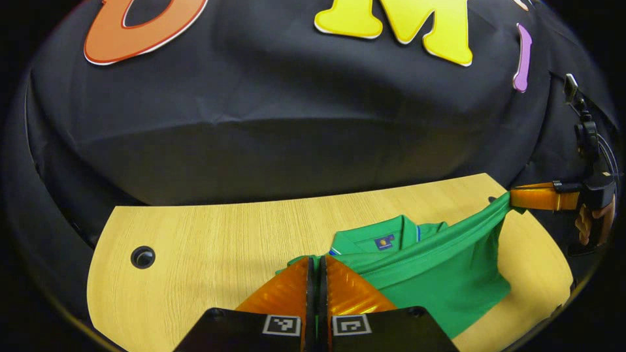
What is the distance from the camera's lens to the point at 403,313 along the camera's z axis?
61 mm

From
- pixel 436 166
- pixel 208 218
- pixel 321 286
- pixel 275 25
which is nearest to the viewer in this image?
pixel 321 286

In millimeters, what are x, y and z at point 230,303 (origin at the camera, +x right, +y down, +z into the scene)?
(-110, 188, 210)

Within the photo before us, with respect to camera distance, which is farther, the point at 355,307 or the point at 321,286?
the point at 321,286

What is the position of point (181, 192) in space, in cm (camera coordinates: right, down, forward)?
(-25.3, 3.5, 34.3)

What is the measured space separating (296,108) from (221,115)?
0.116m

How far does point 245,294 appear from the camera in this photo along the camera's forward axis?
0.226 m

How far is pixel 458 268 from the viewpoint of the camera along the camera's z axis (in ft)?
0.811

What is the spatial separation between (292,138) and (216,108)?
133 mm

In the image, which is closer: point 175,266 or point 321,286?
point 321,286

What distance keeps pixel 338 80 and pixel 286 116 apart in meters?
0.103

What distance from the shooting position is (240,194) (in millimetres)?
383

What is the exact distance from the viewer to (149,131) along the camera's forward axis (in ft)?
0.834

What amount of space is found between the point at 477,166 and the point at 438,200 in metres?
0.271

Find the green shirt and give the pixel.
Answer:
(433, 269)

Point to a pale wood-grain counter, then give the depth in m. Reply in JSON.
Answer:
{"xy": [211, 243], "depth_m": 0.295}

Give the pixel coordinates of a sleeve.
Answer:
[479, 223]

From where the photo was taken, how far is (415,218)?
37.3 cm

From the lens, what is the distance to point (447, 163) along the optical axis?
0.471m

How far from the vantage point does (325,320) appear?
6.8 cm

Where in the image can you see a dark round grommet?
[142,256]
